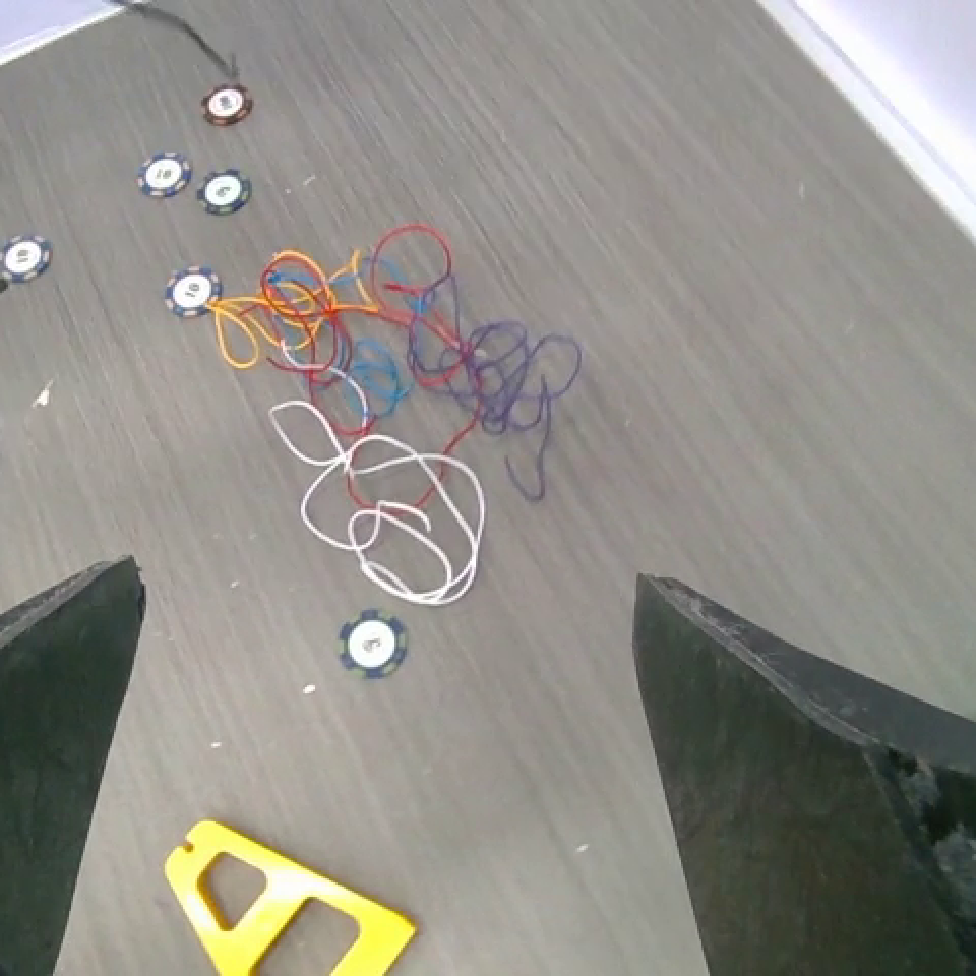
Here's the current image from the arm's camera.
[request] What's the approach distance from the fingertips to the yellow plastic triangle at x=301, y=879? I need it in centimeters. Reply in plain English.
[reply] Only counting the approach direction, the yellow plastic triangle at x=301, y=879 is forward of the fingertip plane by 5.4 cm.
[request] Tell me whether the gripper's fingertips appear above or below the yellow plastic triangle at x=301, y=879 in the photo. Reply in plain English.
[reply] In the photo, the gripper's fingertips are above the yellow plastic triangle at x=301, y=879.
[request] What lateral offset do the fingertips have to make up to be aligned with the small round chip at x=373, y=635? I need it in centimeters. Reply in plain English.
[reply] I need to move sideways to line up with the small round chip at x=373, y=635, and the move is 1.3 cm left.
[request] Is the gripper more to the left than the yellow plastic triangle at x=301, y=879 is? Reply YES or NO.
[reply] NO
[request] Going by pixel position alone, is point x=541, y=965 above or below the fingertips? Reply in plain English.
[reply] In the frame, point x=541, y=965 is below the fingertips.
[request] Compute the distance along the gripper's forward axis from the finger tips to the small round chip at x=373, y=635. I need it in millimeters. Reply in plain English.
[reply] Along where the gripper points, the separation between its tips and the small round chip at x=373, y=635 is 182 mm.
